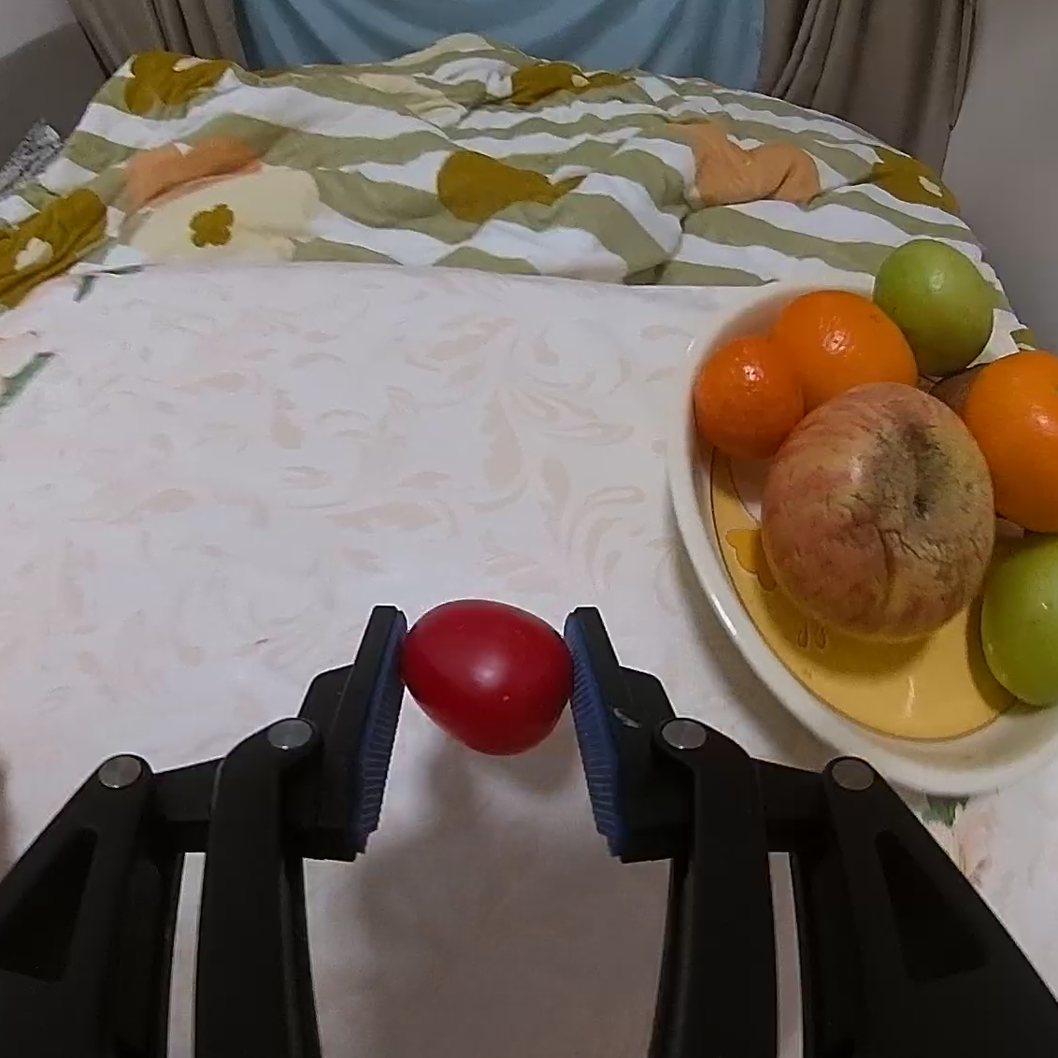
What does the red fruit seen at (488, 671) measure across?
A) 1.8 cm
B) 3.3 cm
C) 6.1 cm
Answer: B
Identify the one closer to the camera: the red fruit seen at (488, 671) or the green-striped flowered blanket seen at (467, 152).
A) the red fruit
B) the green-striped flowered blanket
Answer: A
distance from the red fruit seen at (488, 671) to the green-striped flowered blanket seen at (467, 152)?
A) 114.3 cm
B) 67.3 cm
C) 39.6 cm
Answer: B
